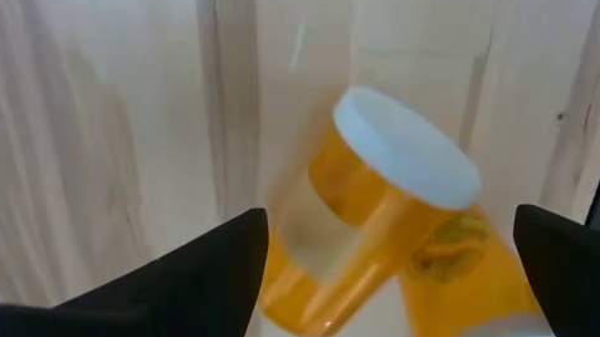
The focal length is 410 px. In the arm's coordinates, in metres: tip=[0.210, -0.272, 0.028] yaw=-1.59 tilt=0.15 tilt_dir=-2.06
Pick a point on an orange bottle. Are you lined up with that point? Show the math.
Orange bottle: at (337, 237)
Spot straight below the gripper: (389, 224)
Offset right in the image ≈ -0.015 m
Offset up in the image ≈ 0.000 m
Image right, in the arm's axes = (cos(yaw), sin(yaw)) = (cos(-1.59), sin(-1.59)) = (-0.019, -1.000)
Image up, in the arm's axes = (-sin(yaw), cos(yaw)) = (1.000, -0.019)
Move = offset right * image right + offset up * image up = -0.015 * (-0.019, -1.000) + 0.000 * (1.000, -0.019) = (0.000, 0.015) m
Target = tip + move = (0.210, -0.272) + (0.000, 0.015) = (0.210, -0.257) m
Length of the move = sqrt(0.000^2 + 0.015^2) = 0.015 m
Lined up (within 0.02 m)? 0.015 < 0.02, so yes
